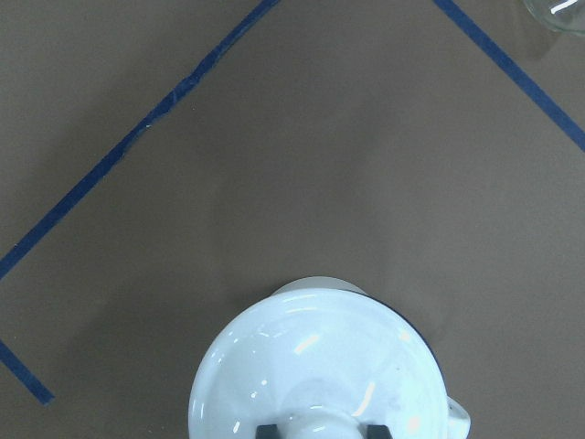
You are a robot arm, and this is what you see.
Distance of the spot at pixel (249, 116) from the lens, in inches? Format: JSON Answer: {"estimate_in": 11.6}
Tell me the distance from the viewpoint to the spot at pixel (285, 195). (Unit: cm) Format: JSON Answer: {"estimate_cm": 29.3}
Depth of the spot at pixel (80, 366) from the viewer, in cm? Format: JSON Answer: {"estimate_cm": 29.5}
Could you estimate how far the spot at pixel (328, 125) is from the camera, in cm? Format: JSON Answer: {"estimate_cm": 29.2}
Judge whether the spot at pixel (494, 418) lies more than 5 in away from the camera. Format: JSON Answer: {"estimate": true}
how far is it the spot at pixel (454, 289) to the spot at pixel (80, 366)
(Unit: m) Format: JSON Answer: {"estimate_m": 0.264}
